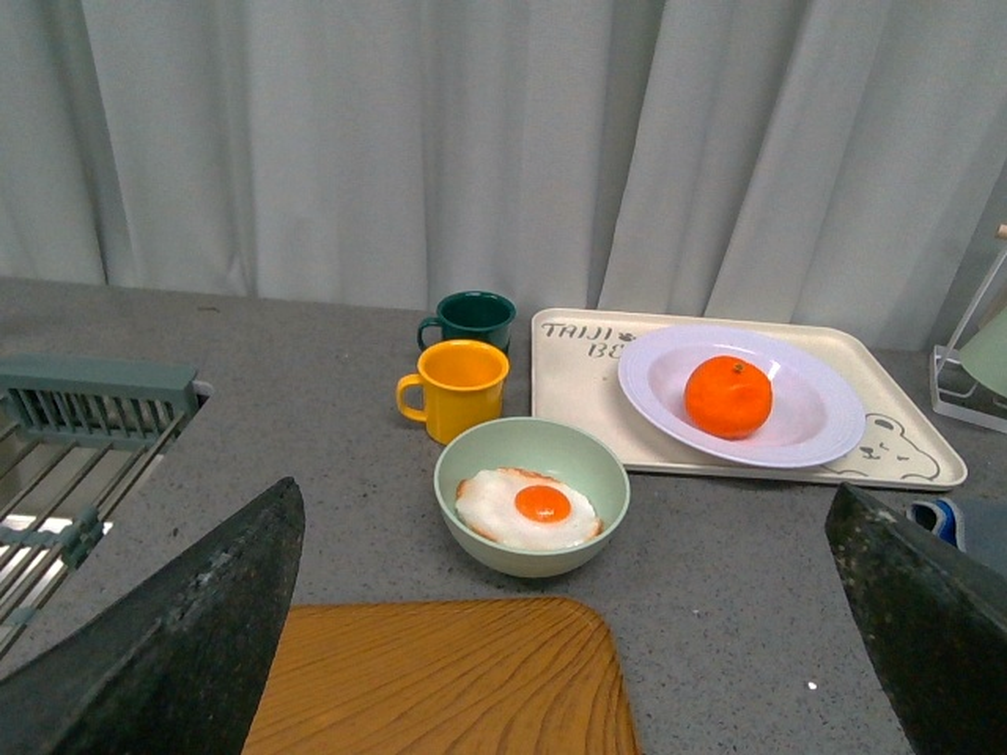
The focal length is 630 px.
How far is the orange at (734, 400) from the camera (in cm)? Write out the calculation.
Actual size ≈ 7.3 cm
Edge pixels: (689, 378), (766, 416)
Size in the image = √((766 − 689)² + (416 − 378)²) = 86 px
Depth = focal length × actual size / size in the image = 630 × 7.3 / 86 = 53.5 cm
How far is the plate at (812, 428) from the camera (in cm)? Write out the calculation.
Actual size ≈ 22.6 cm
Edge pixels: (622, 356), (861, 436)
Size in the image = √((861 − 622)² + (436 − 356)²) = 252 px
Depth = focal length × actual size / size in the image = 630 × 22.6 / 252 = 56.5 cm
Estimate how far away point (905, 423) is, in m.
0.612
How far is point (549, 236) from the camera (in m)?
0.695
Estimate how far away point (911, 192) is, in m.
0.634
